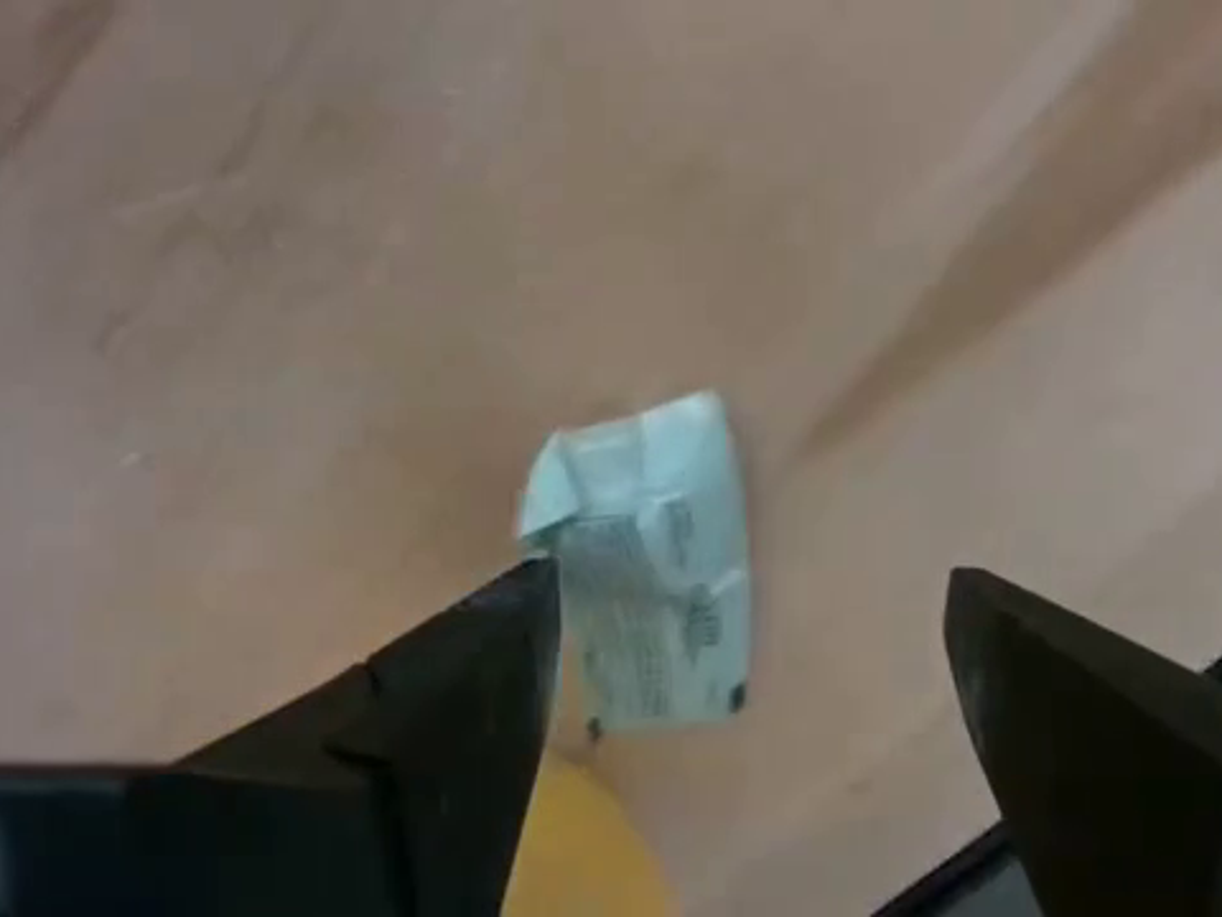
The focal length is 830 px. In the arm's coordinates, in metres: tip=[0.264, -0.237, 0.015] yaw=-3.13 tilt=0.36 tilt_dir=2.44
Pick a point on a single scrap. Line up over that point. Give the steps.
Single scrap: at (645, 574)
Going straight down, the gripper lands at: (733, 543)
Gap right in the picture ≈ -0.014 m
Gap up in the picture ≈ -0.002 m
Picture right, in the arm's axes = (cos(yaw), sin(yaw)) = (cos(-3.13), sin(-3.13)) = (-1.000, -0.012)
Picture up, in the arm's axes = (-sin(yaw), cos(yaw)) = (0.012, -1.000)
Move = gap right · picture right + gap up · picture up = -0.014 · (-1.000, -0.012) + (-0.002) · (0.012, -1.000) = (0.014, 0.002) m
Target = tip + move = (0.264, -0.237) + (0.014, 0.002) = (0.278, -0.235) m
Distance to move = √(0.014² + 0.002²) = 0.014 m
Lined up already (within 0.02 m)? 0.014 < 0.02, so yes
